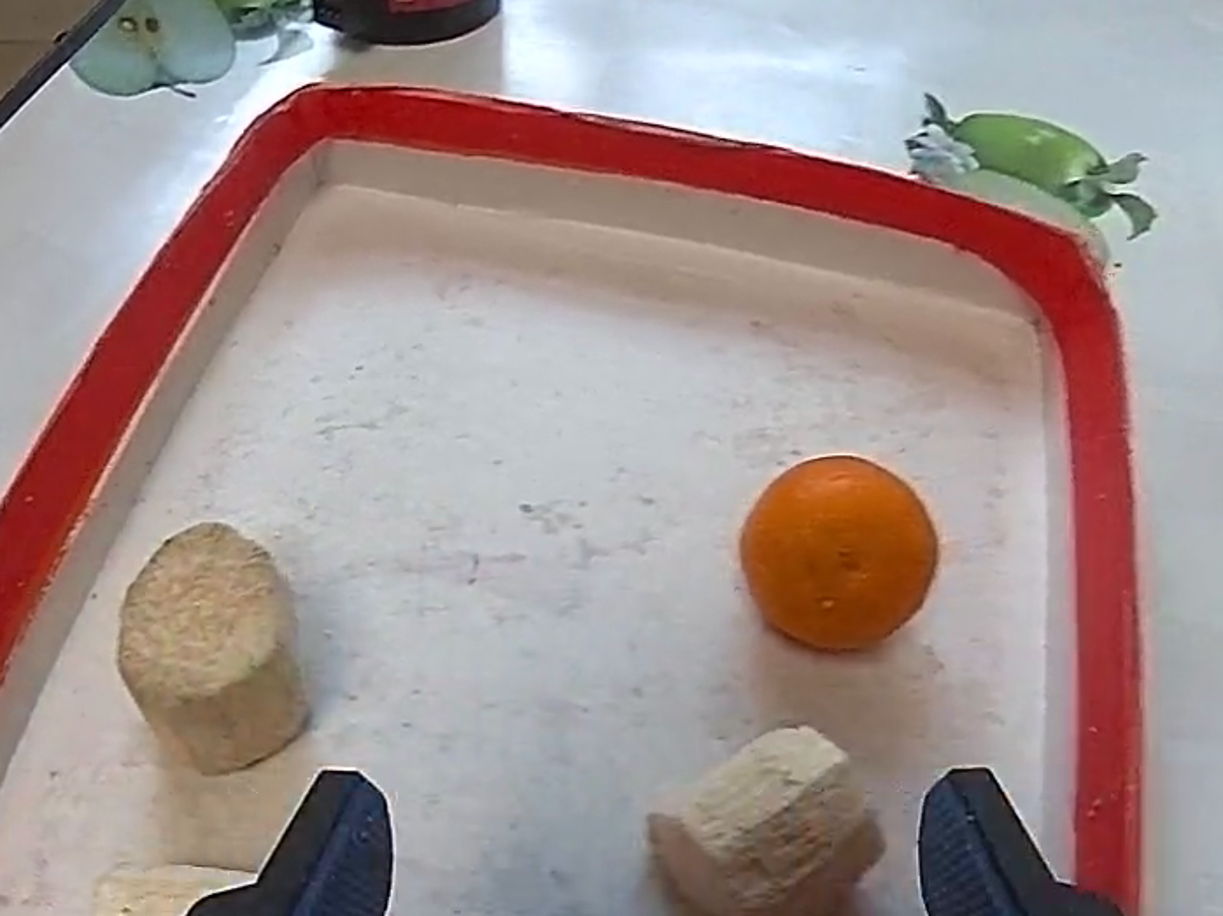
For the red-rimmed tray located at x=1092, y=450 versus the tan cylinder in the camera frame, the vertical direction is up.
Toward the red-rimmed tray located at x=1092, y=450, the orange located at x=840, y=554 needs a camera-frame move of 0.061 m to the right, 0.020 m up and 0.032 m forward.
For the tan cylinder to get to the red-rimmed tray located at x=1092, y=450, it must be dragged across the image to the right.
